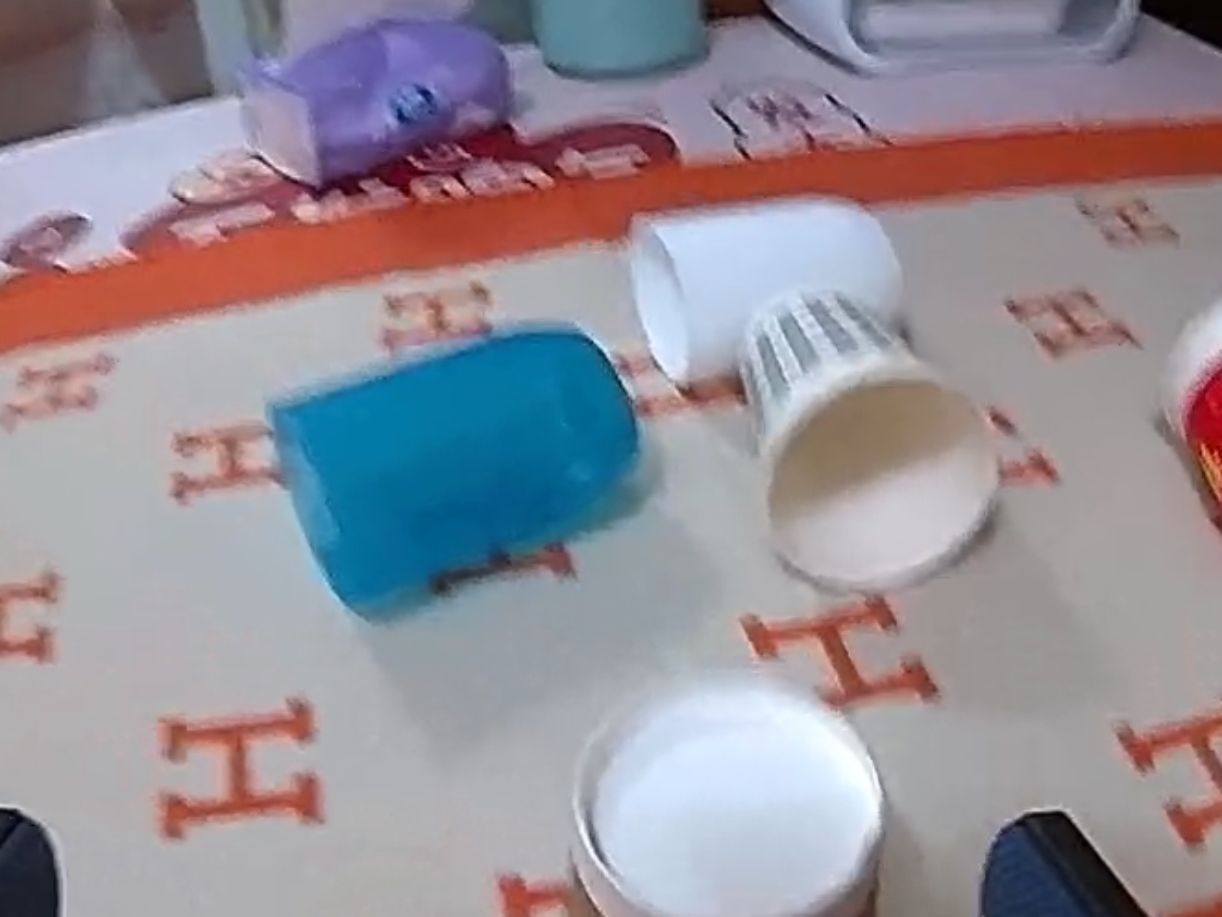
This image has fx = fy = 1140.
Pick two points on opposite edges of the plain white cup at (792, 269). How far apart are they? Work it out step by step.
Real size: about 10.2 cm
Opposite edges: (637, 312), (890, 243)
Size in the image = sqrt((890 - 637)^2 + (312 - 243)^2) = 262 px
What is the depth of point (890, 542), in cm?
33.4
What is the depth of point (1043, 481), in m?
0.361
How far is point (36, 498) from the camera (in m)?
0.418
